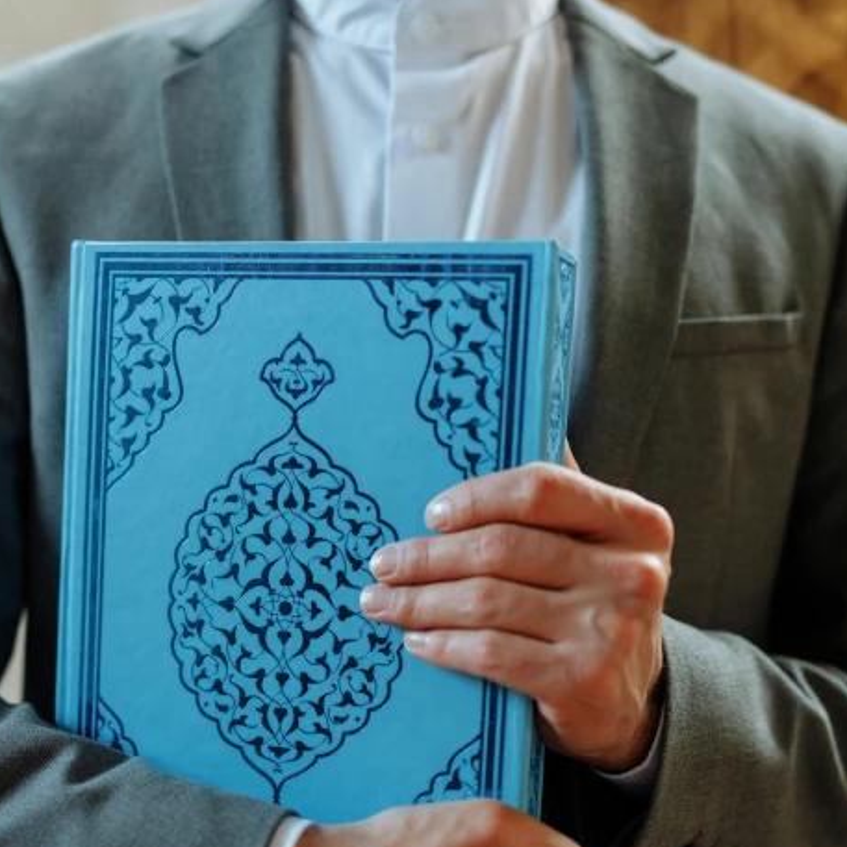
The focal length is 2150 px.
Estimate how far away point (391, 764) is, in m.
0.80
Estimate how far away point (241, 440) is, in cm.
80.9
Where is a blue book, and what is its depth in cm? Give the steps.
Position in the image: (291, 505)
Endpoints: (247, 794), (336, 249)
Size in the image = √((336 − 247)² + (794 − 249)²) = 552 px
Actual size ≈ 20.7 cm
Distance from the camera = focal length × actual size ÷ size in the image = 2150 × 20.7 ÷ 552 = 80.6 cm
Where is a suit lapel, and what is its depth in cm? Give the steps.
Position in the image: (627, 228)
Endpoints: (623, 484), (627, 21)
Size in the image = √((627 − 623)² + (484 − 21)²) = 463 px
Actual size ≈ 19.6 cm
Distance from the camera = focal length × actual size ÷ size in the image = 2150 × 19.6 ÷ 463 = 91.0 cm
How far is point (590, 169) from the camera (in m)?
0.92
